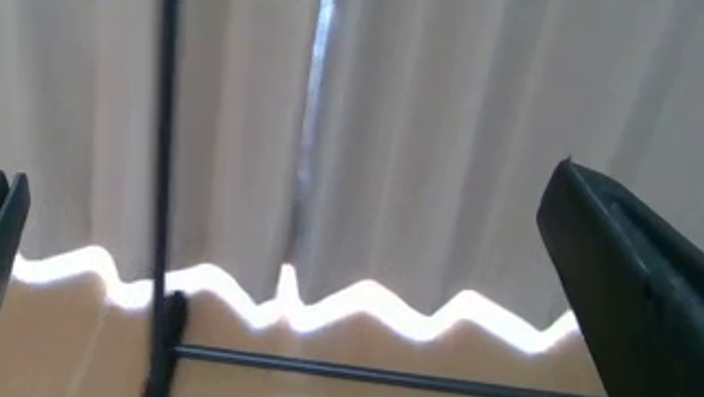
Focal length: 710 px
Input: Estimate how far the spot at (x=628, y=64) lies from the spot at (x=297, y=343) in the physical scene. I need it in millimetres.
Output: Roughly 594 mm in a straight line.
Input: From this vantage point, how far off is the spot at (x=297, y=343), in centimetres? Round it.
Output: 109 cm, roughly.
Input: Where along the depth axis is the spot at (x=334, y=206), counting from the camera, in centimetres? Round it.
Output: Estimated at 107 cm.
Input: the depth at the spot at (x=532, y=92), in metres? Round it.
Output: About 1.00 m.
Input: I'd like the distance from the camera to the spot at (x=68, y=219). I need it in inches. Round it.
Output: Depth: 43 in.
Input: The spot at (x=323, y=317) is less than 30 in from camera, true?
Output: no
